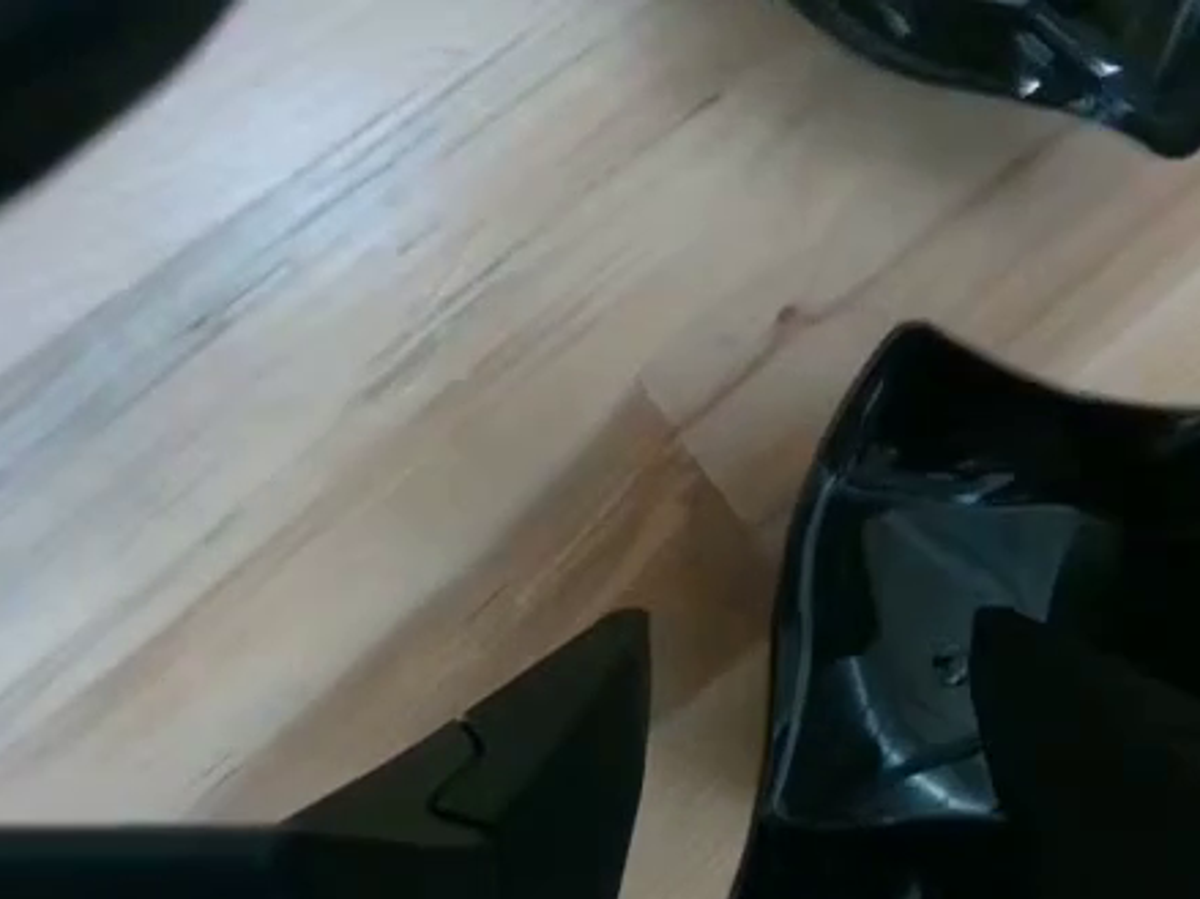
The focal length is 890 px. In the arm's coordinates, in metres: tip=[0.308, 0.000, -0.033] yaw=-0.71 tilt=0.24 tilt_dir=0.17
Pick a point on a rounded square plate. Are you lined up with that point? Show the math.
Rounded square plate: pixel (922, 616)
Spot straight below the gripper: (781, 606)
Gap right in the image ≈ 0.018 m
Gap up in the image ≈ 0.001 m
Image right, in the arm's axes = (cos(yaw), sin(yaw)) = (cos(-0.71), sin(-0.71)) = (0.758, -0.652)
Image up, in the arm's axes = (-sin(yaw), cos(yaw)) = (0.652, 0.758)
Move = gap right × image right + gap up × image up = 0.018 × (0.758, -0.652) + 0.001 × (0.652, 0.758) = (0.014, -0.011) m
Goal = tip + move = (0.308, 0.000) + (0.014, -0.011) = (0.322, -0.011) m
Length of the move = √(0.014² + (-0.011)²) = 0.018 m
Lined up (within 0.02 m)? 0.018 < 0.02, so yes
